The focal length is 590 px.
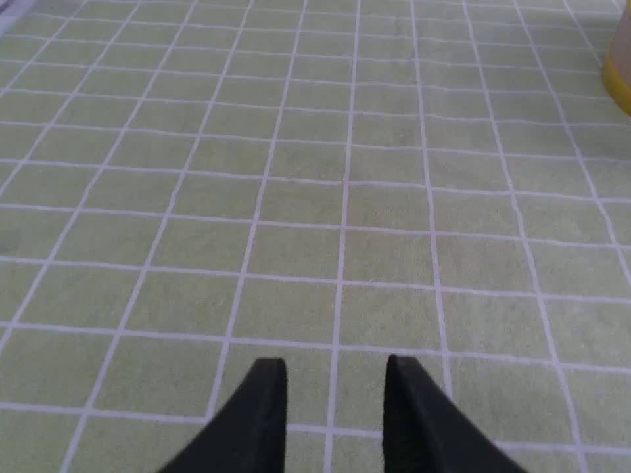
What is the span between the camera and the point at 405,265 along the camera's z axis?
12.09 inches

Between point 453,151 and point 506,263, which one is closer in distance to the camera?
point 506,263

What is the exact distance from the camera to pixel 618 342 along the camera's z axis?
0.274 metres

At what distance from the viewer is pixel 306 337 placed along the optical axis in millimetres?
271

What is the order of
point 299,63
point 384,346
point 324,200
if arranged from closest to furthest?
point 384,346
point 324,200
point 299,63

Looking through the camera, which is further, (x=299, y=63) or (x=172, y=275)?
(x=299, y=63)

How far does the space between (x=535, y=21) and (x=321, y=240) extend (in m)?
0.350

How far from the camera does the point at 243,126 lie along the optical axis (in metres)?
0.402

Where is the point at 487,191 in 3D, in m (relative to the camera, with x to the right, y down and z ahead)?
(0.102, -0.027, 0.354)

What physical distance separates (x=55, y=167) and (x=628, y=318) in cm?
32.6

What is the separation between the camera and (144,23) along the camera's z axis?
514mm

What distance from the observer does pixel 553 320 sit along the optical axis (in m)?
0.283

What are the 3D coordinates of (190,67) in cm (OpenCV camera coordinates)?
(-9.6, -13.0, 45.9)

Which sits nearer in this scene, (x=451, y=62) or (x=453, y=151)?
(x=453, y=151)

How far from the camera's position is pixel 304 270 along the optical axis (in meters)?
0.303

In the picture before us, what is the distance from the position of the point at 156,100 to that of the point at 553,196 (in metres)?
0.273

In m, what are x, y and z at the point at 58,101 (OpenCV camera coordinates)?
(-0.180, -0.095, 0.419)

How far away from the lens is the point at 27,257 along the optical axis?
0.304 meters

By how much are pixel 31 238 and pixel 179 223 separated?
7.7 cm

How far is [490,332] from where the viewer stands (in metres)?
0.276

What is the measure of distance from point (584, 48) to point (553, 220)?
0.770 ft

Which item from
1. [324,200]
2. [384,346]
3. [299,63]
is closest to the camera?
[384,346]
